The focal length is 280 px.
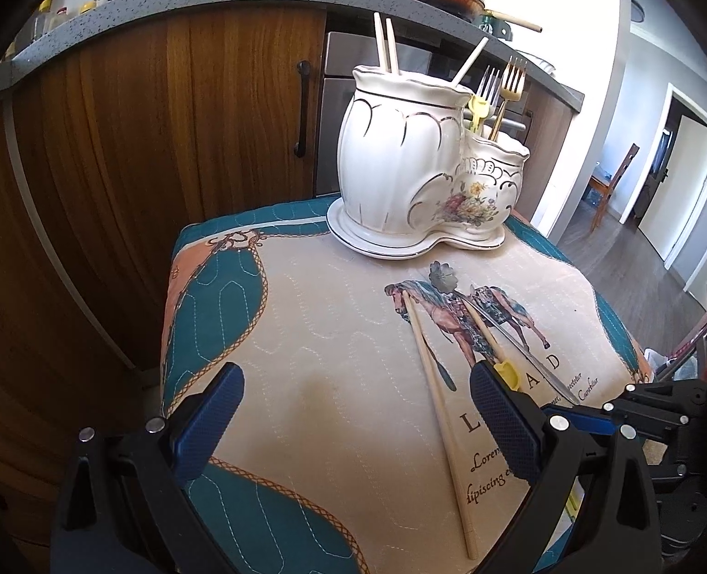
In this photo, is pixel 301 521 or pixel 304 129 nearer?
pixel 301 521

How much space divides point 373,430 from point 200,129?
1.279 feet

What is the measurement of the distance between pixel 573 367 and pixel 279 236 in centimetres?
28.4

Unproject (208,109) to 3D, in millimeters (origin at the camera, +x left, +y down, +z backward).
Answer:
(189, -231, -279)

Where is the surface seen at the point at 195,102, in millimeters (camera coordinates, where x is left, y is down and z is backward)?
(203, -237, -261)

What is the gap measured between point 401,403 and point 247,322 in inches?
4.41

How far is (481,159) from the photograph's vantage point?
0.19 meters

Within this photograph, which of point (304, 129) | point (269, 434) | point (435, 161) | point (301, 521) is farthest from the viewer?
point (304, 129)

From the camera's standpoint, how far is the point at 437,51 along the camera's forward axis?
0.36 metres

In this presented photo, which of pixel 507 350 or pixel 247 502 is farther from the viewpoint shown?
pixel 507 350

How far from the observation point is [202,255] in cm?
21.6

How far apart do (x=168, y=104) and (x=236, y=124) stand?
0.345 ft

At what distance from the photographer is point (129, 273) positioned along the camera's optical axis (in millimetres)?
359

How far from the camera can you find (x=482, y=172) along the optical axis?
0.19 meters

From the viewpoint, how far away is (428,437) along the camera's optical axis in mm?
141

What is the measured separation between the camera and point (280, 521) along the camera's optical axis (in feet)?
0.32

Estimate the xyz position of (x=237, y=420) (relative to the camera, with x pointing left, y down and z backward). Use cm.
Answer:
(6.4, 7.3, -13.4)

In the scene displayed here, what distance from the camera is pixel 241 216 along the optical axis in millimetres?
256

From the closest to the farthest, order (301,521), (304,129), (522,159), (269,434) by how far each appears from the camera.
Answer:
(301,521) < (269,434) < (522,159) < (304,129)

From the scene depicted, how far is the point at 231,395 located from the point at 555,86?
0.99 meters

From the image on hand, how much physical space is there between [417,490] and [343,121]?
236mm

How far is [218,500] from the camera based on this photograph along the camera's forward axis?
0.10 m
